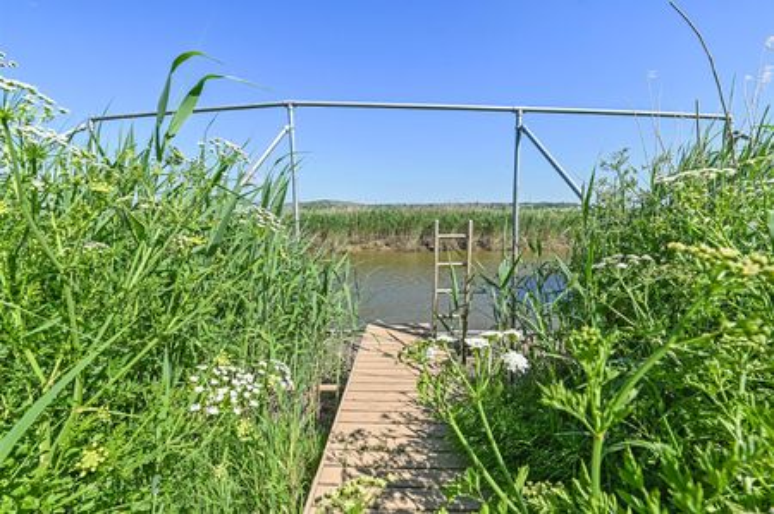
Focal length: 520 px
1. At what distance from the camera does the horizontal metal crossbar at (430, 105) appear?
roughly 508.2 centimeters
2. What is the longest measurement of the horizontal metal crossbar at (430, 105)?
roughly 569.3 centimeters
